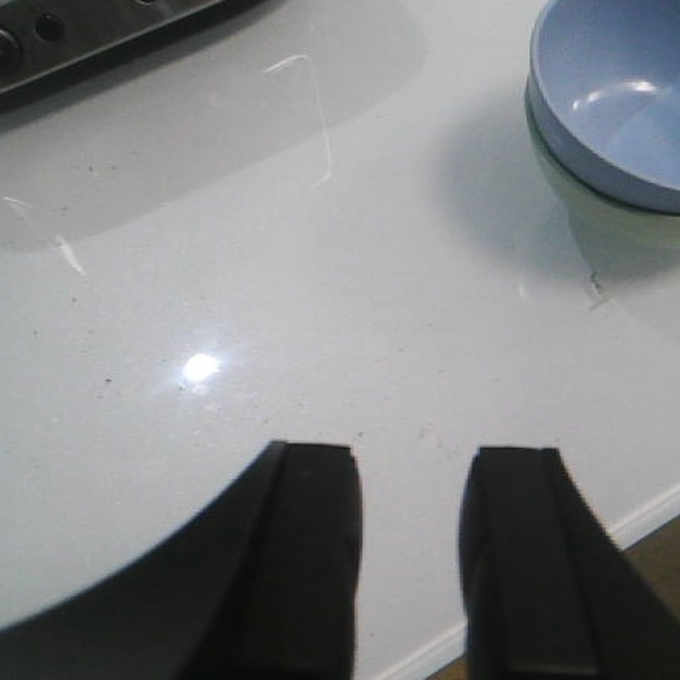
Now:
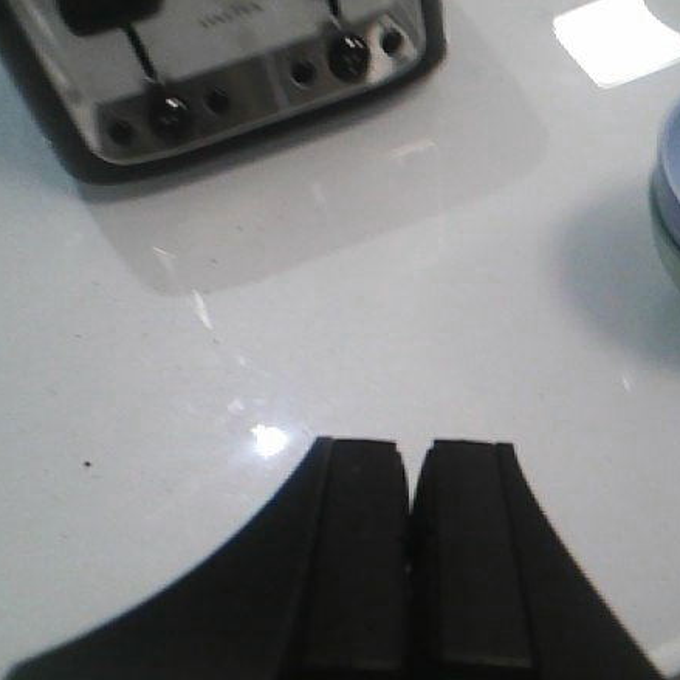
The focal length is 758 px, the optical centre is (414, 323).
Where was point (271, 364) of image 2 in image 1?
[142, 319]
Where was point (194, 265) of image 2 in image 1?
[45, 215]
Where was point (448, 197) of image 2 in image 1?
[321, 118]
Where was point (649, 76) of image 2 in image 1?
out of view
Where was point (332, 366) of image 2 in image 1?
[208, 314]
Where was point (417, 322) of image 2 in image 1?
[297, 259]
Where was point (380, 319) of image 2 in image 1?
[257, 259]
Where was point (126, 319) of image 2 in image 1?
out of view
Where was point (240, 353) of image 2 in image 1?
[106, 310]
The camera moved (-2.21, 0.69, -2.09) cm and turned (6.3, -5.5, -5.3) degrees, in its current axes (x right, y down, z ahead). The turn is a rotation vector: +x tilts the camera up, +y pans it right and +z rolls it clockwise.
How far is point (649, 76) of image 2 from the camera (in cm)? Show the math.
Same point in image 1: out of view, so can't triangulate
Depth ≈ 50.7 cm
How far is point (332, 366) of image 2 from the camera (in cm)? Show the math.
Same point in image 1: (208, 314)
Lens distortion: small
Corrected for the turn = (208, 314) rotated by (-6.3, 5.5, 5.3) degrees = (282, 381)
Disparity in x = 282 - 332 = -50 px
Pixels from centre = 282 - 414 = -132 px
Depth = (focal length * move right - pixels from centre * move ahead) / disparity = (758 * (-2.21) - (-132) * (-2.09)) / (-50) = (-1675.18 - 275.88) / (-50) = -1951.06 / (-50) = 39.0 cm
